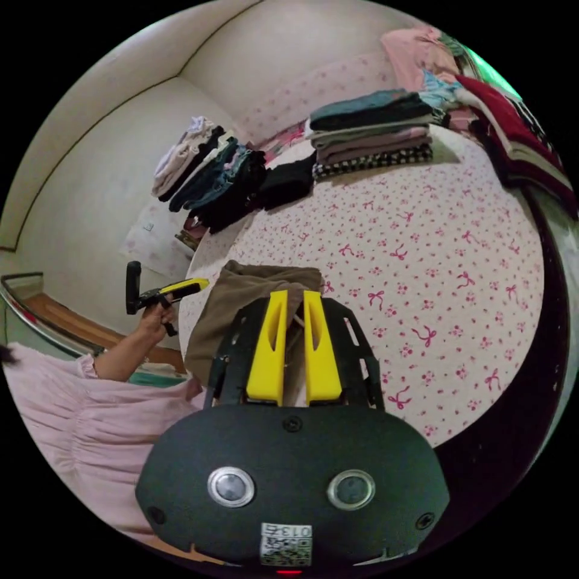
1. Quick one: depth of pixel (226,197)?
62.8 cm
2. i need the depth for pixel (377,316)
25.1 cm
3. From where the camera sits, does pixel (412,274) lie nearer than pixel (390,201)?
yes
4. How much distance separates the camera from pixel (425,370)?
17.7 cm
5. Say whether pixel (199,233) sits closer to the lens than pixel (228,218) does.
no
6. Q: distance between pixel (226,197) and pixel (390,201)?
62.8 cm
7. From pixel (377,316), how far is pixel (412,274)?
9.6 cm
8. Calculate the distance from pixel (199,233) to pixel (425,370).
225.4 cm
